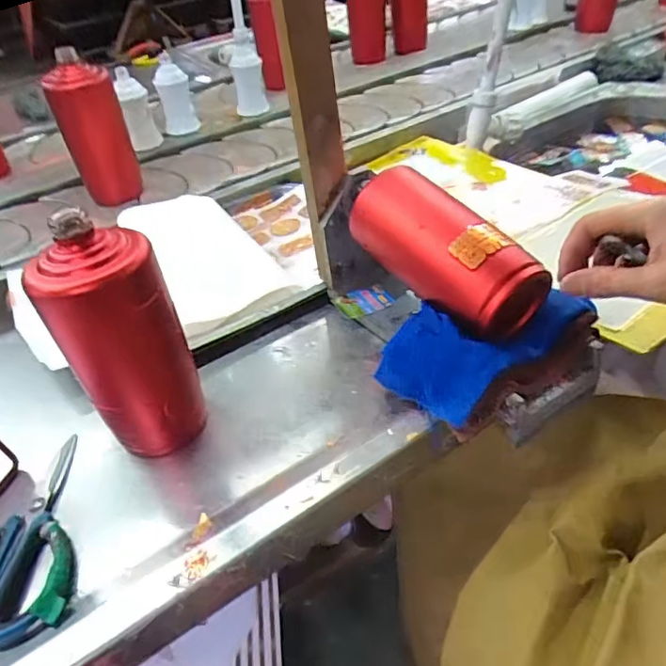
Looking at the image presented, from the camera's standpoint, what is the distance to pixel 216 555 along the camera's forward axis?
355 mm

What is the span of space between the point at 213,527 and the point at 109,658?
0.095 meters

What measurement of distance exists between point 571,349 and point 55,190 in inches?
29.43

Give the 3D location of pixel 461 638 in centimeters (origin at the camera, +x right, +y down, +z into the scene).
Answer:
(9.9, 23.6, 41.3)

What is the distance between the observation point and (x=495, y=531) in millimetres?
482

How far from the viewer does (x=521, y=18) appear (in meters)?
1.302

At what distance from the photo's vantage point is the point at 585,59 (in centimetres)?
110.1

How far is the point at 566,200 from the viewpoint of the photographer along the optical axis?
2.241ft

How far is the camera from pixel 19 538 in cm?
38.3

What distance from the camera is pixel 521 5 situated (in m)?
1.274

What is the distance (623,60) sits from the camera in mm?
1057

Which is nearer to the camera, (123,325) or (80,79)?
(123,325)

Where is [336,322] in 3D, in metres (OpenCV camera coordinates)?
(0.003, -0.011, 0.544)

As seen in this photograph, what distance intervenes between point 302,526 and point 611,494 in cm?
24.1

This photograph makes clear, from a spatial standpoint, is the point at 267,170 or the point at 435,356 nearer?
the point at 435,356

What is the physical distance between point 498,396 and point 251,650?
38.6cm

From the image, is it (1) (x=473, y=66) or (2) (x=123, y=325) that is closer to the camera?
(2) (x=123, y=325)

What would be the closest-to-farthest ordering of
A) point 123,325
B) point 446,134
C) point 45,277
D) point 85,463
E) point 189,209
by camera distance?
point 45,277 < point 123,325 < point 85,463 < point 189,209 < point 446,134

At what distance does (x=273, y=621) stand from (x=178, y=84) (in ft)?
2.657

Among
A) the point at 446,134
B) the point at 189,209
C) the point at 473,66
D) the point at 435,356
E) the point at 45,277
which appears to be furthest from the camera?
the point at 473,66

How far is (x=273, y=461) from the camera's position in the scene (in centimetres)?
41.8

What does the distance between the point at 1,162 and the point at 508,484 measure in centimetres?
92.0

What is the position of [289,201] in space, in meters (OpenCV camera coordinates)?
(-0.061, -0.183, 0.743)
